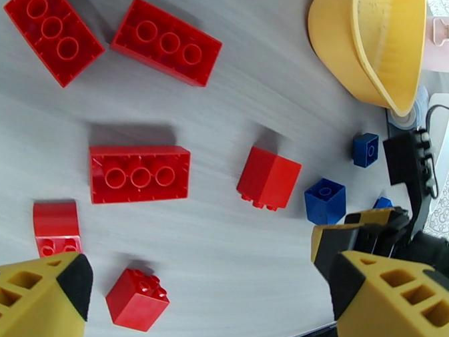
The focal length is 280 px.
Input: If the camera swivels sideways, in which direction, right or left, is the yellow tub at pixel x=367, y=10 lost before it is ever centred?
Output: Left.
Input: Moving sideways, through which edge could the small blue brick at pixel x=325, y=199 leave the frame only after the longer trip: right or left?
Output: Left.
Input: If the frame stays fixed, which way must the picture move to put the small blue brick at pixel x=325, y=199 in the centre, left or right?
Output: Left.
